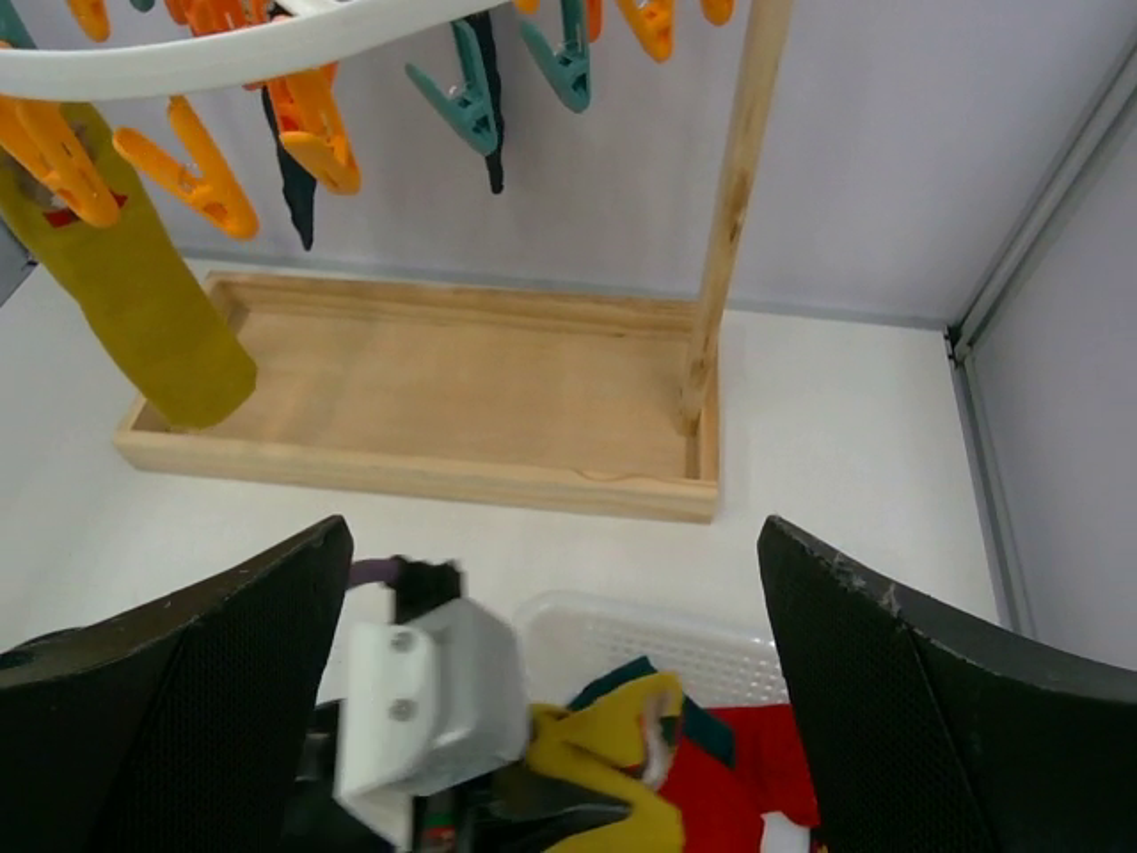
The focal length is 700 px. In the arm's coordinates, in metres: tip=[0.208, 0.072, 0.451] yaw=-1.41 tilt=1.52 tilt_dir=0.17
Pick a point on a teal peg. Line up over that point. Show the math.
Teal peg: pixel (565, 70)
Where the gripper would land: (572, 829)
Offset right in the picture ≈ 0.002 m
Offset up in the picture ≈ 0.253 m
Picture right, in the arm's axes = (cos(yaw), sin(yaw)) = (cos(-1.41), sin(-1.41)) = (0.160, -0.987)
Picture up, in the arm's axes = (-sin(yaw), cos(yaw)) = (0.987, 0.160)
Move = offset right · picture right + offset up · picture up = 0.002 · (0.160, -0.987) + 0.253 · (0.987, 0.160) = (0.250, 0.039) m
New position = tip + move = (0.208, 0.072) + (0.250, 0.039) = (0.458, 0.111) m
Length of the move = √(0.250² + 0.039²) = 0.253 m
Lined up to begin with (within 0.02 m)? 0.253 ≥ 0.02, so no
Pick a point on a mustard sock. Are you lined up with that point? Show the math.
Mustard sock: pixel (151, 318)
Where the gripper would land: (572, 829)
Offset right in the picture ≈ -0.289 m
Offset up in the picture ≈ 0.278 m
Picture right, in the arm's axes = (cos(yaw), sin(yaw)) = (cos(-1.41), sin(-1.41)) = (0.160, -0.987)
Picture up, in the arm's axes = (-sin(yaw), cos(yaw)) = (0.987, 0.160)
Move = offset right · picture right + offset up · picture up = -0.289 · (0.160, -0.987) + 0.278 · (0.987, 0.160) = (0.228, 0.330) m
New position = tip + move = (0.208, 0.072) + (0.228, 0.330) = (0.436, 0.402) m
Length of the move = √(0.228² + 0.330²) = 0.401 m
Lined up (within 0.02 m)? 0.401 ≥ 0.02, so no
